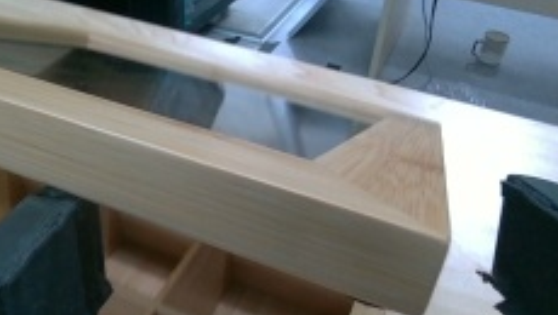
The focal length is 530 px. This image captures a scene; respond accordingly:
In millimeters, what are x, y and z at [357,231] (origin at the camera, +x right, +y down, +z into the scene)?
(11, 11, 77)

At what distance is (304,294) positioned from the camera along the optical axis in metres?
0.276

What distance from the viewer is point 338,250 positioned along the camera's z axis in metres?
0.078

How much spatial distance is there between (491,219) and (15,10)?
19.69 inches

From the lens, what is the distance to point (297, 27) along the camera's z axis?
81.27 inches

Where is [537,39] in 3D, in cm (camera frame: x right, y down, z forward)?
(100.9, -46.0, 211.4)

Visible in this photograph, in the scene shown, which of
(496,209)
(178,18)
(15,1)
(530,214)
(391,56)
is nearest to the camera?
(530,214)

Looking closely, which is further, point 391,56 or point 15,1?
point 391,56

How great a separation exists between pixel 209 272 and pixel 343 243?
0.177m

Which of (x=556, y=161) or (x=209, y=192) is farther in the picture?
(x=556, y=161)

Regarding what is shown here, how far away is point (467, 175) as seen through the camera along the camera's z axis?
1.254ft

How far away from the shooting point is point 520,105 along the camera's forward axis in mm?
1740

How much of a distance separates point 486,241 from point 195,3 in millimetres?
1673

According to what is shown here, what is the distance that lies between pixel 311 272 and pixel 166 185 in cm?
2.7

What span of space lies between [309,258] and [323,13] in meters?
2.217

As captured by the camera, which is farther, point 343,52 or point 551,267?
point 343,52

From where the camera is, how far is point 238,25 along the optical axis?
2037 millimetres

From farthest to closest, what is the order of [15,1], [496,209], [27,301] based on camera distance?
[15,1]
[496,209]
[27,301]

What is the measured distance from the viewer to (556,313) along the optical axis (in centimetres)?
8.1

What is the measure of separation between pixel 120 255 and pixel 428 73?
1705 mm

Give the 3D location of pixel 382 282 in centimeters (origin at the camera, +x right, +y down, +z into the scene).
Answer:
(1.5, 1.9, 7.8)

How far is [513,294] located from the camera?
91 mm

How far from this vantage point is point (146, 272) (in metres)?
0.295
